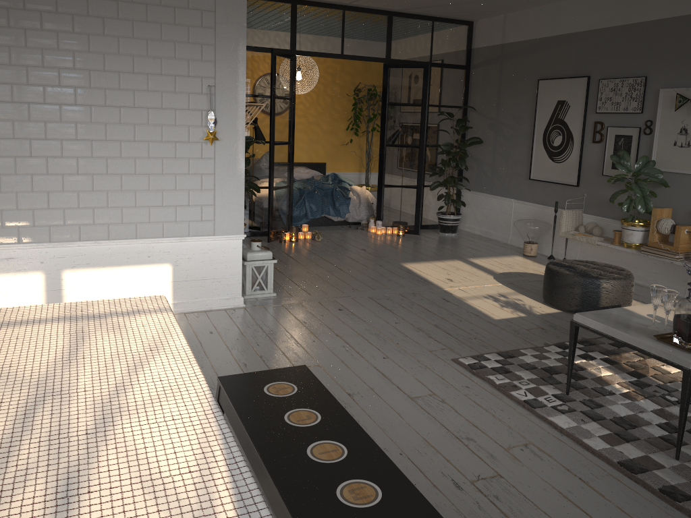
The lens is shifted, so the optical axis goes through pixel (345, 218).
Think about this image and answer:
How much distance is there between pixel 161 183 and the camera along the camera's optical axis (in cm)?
442

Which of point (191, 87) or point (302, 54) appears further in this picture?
point (302, 54)

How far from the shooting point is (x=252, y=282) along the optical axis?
5.11m

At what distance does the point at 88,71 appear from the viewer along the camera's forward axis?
162 inches

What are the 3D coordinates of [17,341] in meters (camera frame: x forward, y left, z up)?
(1.90, 1.04, -0.39)

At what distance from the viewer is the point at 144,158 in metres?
4.36

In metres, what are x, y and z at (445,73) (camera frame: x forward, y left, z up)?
(8.48, -1.41, 2.06)

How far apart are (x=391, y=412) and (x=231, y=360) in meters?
1.14

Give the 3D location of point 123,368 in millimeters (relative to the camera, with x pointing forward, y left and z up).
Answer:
(1733, 645, -437)

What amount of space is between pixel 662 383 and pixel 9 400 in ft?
11.6

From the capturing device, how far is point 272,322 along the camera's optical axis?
14.7ft

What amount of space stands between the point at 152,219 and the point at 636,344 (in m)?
3.30

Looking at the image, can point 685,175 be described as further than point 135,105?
Yes

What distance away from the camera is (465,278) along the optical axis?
19.8 ft

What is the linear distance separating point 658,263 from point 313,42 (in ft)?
15.6

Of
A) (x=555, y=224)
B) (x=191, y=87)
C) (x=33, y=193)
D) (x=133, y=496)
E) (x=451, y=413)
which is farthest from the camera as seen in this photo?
(x=555, y=224)

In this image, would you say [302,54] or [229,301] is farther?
[302,54]

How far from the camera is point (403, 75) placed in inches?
315

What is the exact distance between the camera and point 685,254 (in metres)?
5.44

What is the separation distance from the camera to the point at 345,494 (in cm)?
172

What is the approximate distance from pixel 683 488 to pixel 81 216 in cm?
390

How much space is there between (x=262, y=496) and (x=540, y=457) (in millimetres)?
2030

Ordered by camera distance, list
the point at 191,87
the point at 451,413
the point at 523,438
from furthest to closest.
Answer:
1. the point at 191,87
2. the point at 451,413
3. the point at 523,438
